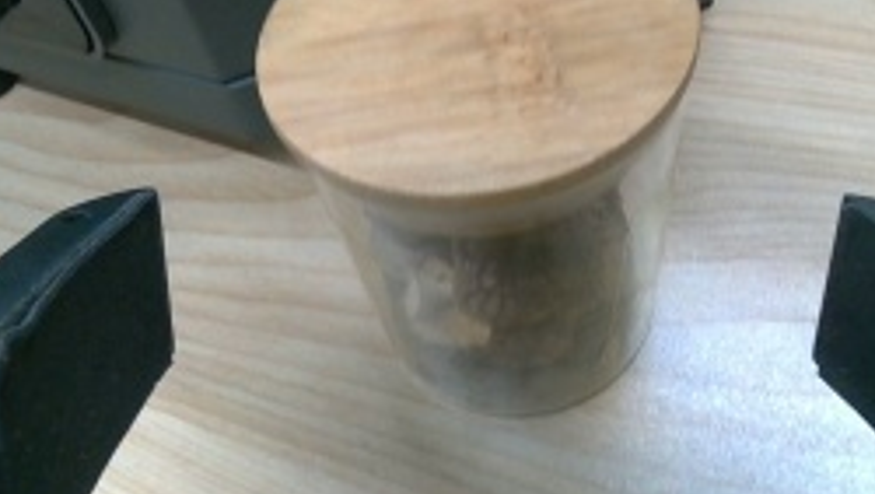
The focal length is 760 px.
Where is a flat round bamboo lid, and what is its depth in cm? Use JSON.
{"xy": [481, 40], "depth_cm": 11.3}
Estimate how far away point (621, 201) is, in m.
0.111
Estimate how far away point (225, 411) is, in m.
0.179
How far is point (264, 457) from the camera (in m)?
0.171
